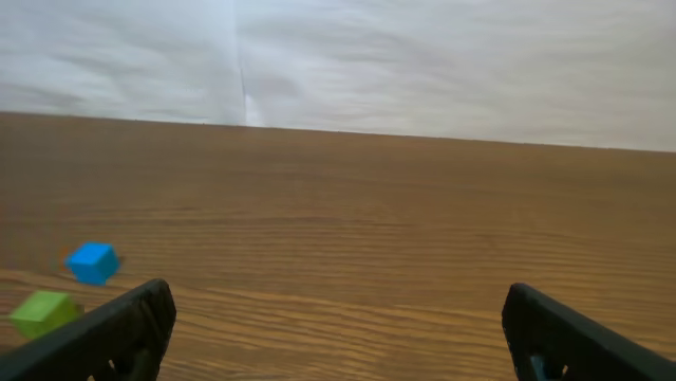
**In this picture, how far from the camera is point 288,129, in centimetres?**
about 64.1 cm

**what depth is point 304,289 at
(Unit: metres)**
about 0.320 m

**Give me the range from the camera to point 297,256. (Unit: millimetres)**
about 358 mm

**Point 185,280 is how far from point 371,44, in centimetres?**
about 44.1 cm

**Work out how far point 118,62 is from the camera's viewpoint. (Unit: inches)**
about 24.2 in

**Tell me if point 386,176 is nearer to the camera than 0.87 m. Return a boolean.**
true

